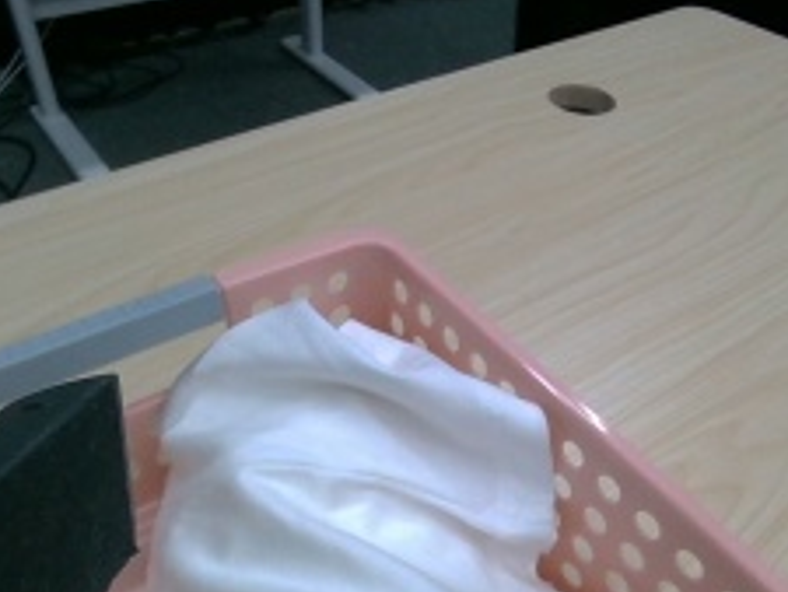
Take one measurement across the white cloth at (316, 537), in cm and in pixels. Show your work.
Actual size ≈ 12.1 cm
Edges: (155, 537), (551, 537)
Size in the image = 551 - 155 = 396 px
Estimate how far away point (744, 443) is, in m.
0.329
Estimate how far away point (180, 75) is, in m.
2.161
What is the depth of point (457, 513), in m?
0.233
